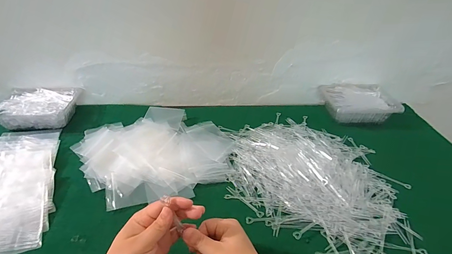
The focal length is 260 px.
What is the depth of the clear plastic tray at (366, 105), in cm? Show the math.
Edge pixels: (324, 103), (401, 103)
Actual size ≈ 20.5 cm
Apparent size = 401 - 324 = 77 px
Distance = focal length · actual size / apparent size = 260 · 20.5 / 77 = 69.2 cm
